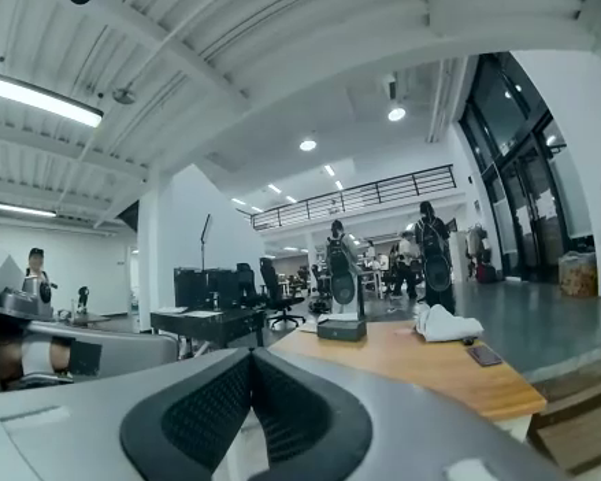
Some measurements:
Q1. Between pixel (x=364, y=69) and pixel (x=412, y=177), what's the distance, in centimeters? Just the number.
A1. 532

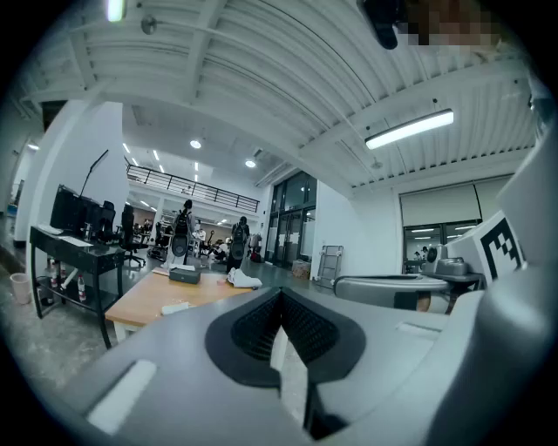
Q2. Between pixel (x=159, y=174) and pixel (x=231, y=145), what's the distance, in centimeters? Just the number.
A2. 367

